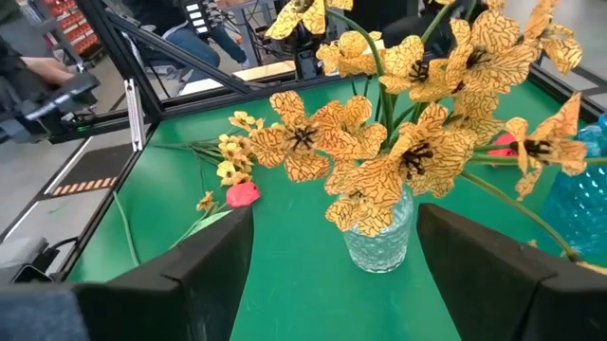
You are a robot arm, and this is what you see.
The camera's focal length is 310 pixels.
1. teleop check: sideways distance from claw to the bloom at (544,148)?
2.4 in to the right, more or less.
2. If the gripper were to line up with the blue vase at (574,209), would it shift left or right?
Right, I think.
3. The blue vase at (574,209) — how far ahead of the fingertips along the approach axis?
5.7 in forward.
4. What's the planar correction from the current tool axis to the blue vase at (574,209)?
It's 9.1 in to the right and 2.9 in down in the gripper's frame.
